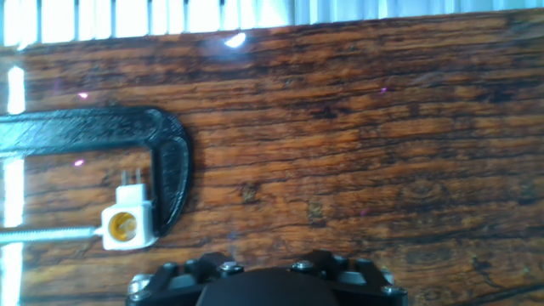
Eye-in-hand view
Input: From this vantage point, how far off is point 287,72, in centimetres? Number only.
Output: 43.7
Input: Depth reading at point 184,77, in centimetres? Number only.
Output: 43.0
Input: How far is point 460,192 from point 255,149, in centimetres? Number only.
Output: 24.1
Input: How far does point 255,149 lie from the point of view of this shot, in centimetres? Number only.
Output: 43.2
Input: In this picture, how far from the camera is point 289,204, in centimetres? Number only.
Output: 43.2
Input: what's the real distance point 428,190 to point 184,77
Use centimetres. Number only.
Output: 30.6
